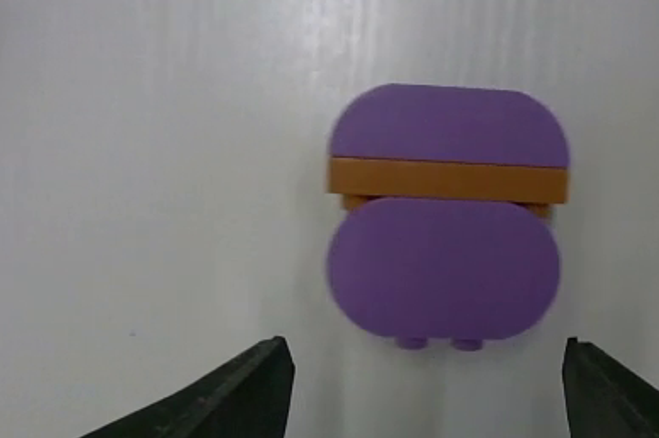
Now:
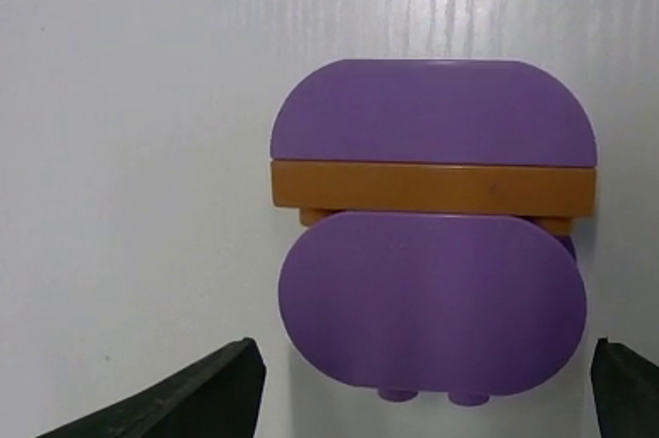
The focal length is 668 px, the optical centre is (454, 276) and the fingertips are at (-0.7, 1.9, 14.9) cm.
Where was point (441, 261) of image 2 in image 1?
[456, 236]
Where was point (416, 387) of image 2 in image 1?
[427, 335]
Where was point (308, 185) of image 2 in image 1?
[359, 177]
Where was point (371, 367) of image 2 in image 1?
[396, 320]
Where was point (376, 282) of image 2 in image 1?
[406, 252]
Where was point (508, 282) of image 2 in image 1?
[504, 252]
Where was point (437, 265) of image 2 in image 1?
[452, 239]
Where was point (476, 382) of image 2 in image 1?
[476, 330]
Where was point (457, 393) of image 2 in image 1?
[457, 338]
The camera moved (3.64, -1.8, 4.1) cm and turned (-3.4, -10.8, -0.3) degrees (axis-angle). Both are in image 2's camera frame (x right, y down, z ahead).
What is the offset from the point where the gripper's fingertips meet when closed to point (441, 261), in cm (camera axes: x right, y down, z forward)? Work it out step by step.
In image 1: (456, 236)
Lens distortion: small
With the camera's turn undone = (456, 236) rotated by (3.4, 10.8, 0.3) degrees = (584, 195)
Shift in x = 584 − 441 = 143 px
Pixels from centre = 584 − 454 = 130 px
Depth = (focal length × move right − pixels from centre × move ahead) / shift = (668 × 3.64 − 130 × 4.1) / 143 = (2431.52 − 533) / 143 = 1898.52 / 143 = 13.3 cm
Right of the camera = (x − centre x) × depth / focal length = (441 − 454) × 13.3 / 668 = -0.3 cm
Down from the camera = (y − centre y) × depth / focal length = (261 − 276) × 13.3 / 668 = -0.3 cm
Offset = (right, down, depth) − fingertips = (-0.3, -0.3, 13.3) − (-0.7, 1.9, 14.9) = (0.4, -2.2, -1.6) cm
Between the fingers? no
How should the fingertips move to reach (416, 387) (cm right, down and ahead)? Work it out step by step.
In image 1: (427, 335)
Lens distortion: small
With the camera's turn undone = (427, 335) rotated by (3.4, 10.8, 0.3) degrees = (553, 296)
Shift in x = 553 − 416 = 137 px
Pixels from centre = 553 − 454 = 99 px
Depth = (focal length × move right − pixels from centre × move ahead) / shift = (668 × 3.64 − 99 × 4.1) / 137 = (2431.52 − 405.9) / 137 = 2025.62 / 137 = 14.8 cm
Right of the camera = (x − centre x) × depth / focal length = (416 − 454) × 14.8 / 668 = -0.8 cm
Down from the camera = (y − centre y) × depth / focal length = (387 − 276) × 14.8 / 668 = 2.5 cm
Offset = (right, down, depth) − fingertips = (-0.8, 2.5, 14.8) − (-0.7, 1.9, 14.9) = (-0.1, 0.6, -0.1) cm
Between the fingers? yes
